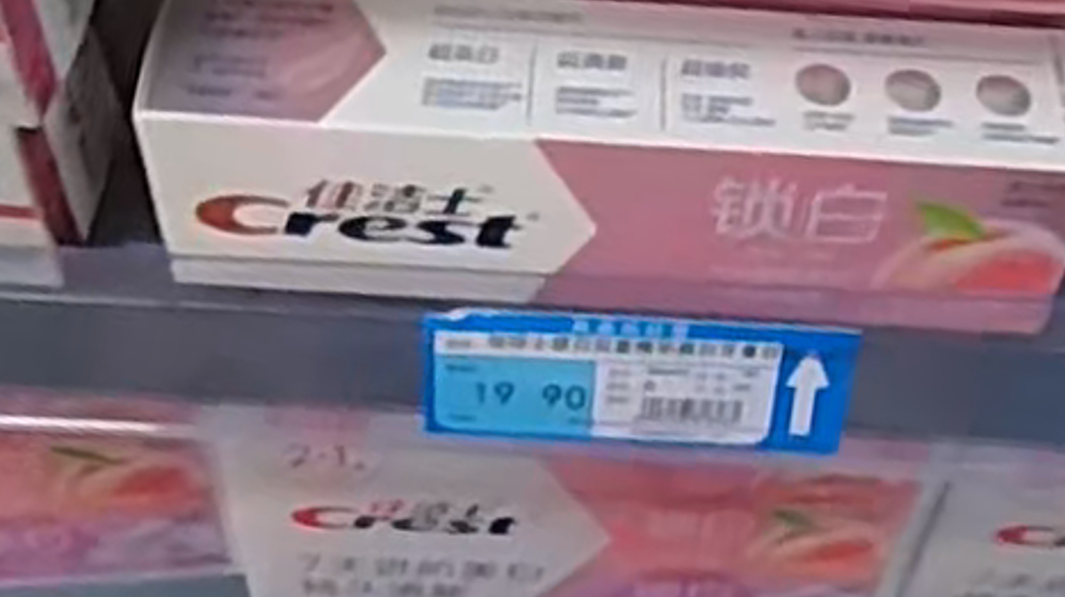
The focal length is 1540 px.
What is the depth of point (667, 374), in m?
0.362
